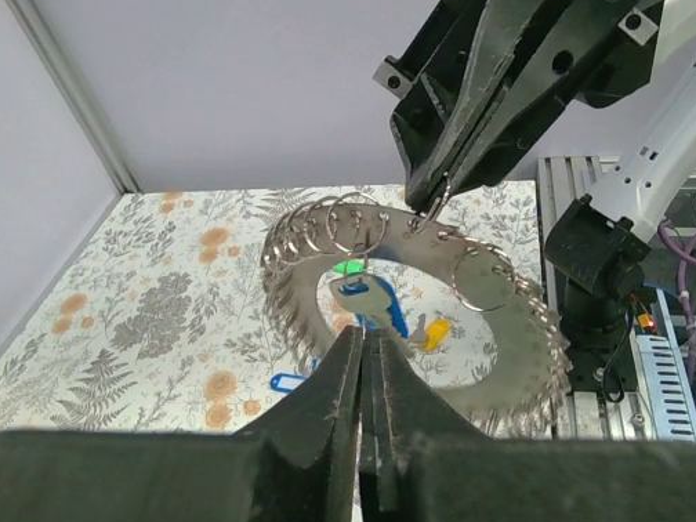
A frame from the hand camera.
Need to know the nearer one: the surface at column 680, row 173 or the surface at column 300, row 403.
A: the surface at column 300, row 403 B: the surface at column 680, row 173

A: the surface at column 300, row 403

What's the 3D distance the surface at column 300, row 403 to the surface at column 58, row 42?
A: 187.0cm B: 94.4cm C: 733.8cm D: 370.5cm

B: 94.4cm

For this image, determine the depth of the surface at column 79, row 377.
A: 134.1cm B: 68.1cm

B: 68.1cm

